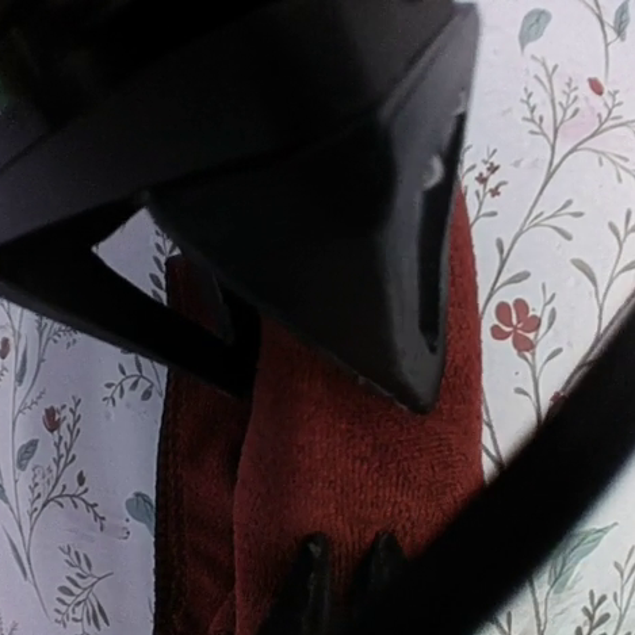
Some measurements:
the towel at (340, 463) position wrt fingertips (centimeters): left: 0.2, then up: 2.3, then forward: 0.5
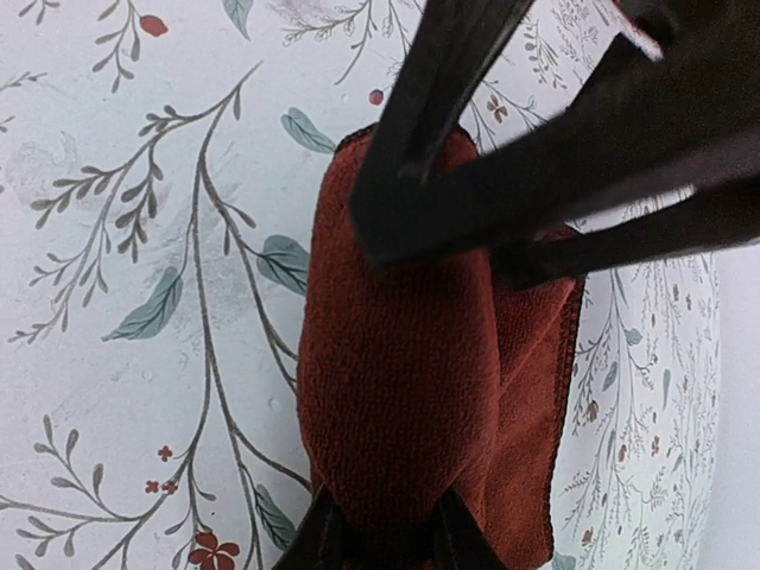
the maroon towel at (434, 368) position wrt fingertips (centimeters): right: 0.9, then up: 4.0, then back: 0.1
